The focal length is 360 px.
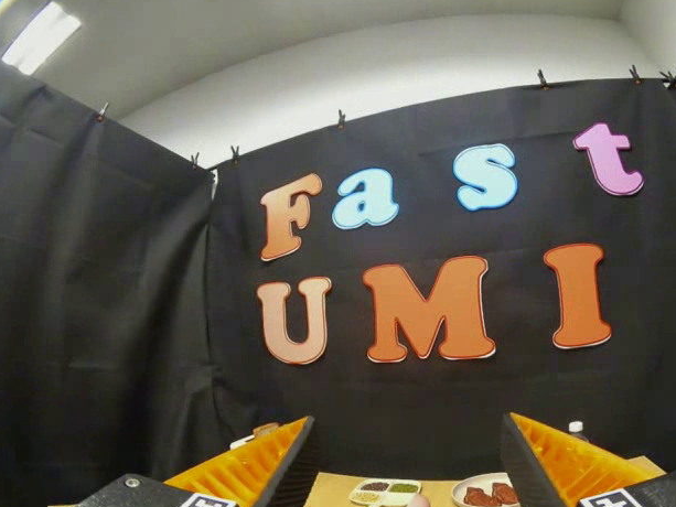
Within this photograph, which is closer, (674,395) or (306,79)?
(674,395)

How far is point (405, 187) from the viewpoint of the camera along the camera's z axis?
106.8cm

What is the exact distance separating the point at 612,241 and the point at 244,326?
116.7 cm

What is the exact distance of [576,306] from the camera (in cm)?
75.4

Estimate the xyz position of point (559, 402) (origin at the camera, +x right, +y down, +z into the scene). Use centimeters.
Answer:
(53.9, 43.3, 70.5)

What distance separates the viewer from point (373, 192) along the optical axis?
1.110 metres

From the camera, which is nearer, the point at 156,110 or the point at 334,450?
the point at 334,450

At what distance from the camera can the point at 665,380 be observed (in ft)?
1.896

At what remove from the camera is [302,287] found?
43.65 inches

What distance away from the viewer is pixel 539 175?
895 mm

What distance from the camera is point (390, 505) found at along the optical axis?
600 mm

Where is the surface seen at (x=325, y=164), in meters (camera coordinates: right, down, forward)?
(-0.051, -0.357, 1.241)

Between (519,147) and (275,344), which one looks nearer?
(519,147)

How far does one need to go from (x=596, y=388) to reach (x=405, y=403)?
0.512 metres

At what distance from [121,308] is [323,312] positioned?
0.657m

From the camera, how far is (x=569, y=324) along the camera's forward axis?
0.751 meters

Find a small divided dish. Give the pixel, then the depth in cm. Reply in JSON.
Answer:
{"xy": [386, 492], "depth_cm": 68.0}

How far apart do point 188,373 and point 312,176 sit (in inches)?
34.67
